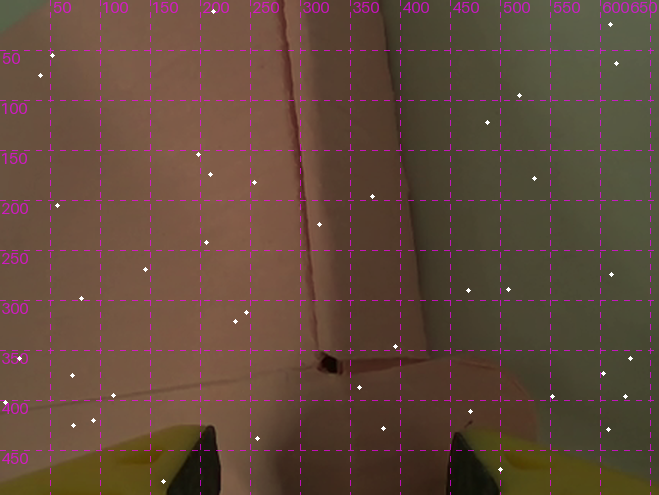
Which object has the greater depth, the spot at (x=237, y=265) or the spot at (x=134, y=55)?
the spot at (x=134, y=55)
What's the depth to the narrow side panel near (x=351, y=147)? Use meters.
Somewhere near 0.114 meters.
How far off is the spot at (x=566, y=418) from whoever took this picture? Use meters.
I'd say 0.116 meters.
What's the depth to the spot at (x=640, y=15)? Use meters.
Estimated at 0.119 meters.
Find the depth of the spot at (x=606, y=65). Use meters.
Roughly 0.121 meters.
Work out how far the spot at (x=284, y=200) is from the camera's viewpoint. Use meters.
0.105 meters.
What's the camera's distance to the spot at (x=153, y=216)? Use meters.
Its depth is about 0.122 meters.
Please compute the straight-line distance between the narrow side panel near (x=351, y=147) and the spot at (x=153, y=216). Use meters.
0.042 meters
